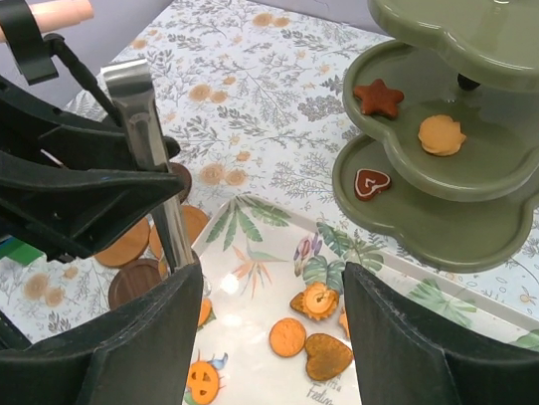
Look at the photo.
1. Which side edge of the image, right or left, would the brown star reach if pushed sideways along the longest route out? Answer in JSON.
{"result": "left"}
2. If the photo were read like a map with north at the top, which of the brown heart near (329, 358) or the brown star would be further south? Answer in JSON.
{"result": "the brown heart"}
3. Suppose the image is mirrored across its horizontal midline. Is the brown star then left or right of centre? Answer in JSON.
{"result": "right"}
